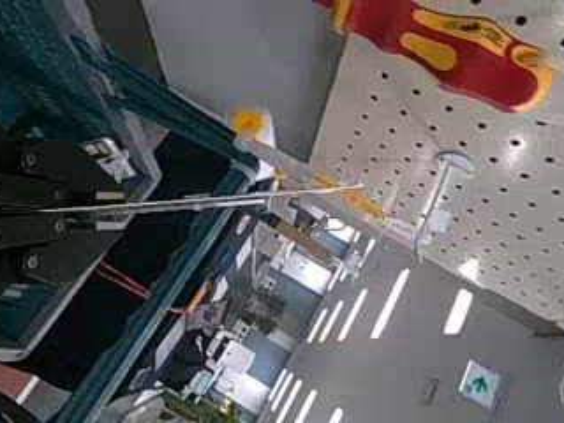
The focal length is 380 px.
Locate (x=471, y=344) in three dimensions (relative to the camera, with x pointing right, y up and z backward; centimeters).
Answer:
(162.1, -114.2, -325.2)

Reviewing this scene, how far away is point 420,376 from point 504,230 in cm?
372.4

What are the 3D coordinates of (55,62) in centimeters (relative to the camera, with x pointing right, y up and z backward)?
(-15.3, 10.1, -25.7)

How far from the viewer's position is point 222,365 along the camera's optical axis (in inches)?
298.85

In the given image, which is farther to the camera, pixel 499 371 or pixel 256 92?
pixel 499 371

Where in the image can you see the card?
[238,200]

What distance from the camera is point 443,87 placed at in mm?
182

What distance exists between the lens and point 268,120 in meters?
0.312

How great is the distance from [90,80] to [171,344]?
1620mm

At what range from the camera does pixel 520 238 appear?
1.329 feet

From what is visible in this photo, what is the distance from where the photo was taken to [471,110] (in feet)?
0.977

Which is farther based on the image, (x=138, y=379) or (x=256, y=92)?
(x=138, y=379)

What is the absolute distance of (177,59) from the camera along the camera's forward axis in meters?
0.491

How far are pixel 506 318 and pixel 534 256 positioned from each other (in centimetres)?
320.5

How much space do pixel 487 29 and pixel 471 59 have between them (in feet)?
0.041

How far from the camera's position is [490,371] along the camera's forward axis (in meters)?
2.841

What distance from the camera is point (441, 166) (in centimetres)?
36.6

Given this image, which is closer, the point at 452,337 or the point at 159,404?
the point at 452,337
